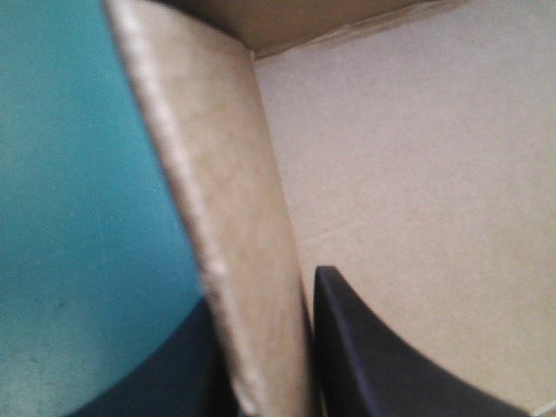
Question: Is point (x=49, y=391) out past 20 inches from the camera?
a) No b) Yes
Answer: a

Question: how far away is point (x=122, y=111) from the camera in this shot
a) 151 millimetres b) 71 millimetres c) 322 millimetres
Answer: c

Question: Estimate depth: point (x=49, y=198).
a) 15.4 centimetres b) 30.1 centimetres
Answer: b

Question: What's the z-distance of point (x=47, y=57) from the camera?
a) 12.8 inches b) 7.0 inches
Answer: a

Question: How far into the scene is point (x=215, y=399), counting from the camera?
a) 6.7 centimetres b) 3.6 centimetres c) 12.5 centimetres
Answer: a

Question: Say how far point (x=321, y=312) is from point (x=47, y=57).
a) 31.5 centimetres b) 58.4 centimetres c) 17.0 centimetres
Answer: a

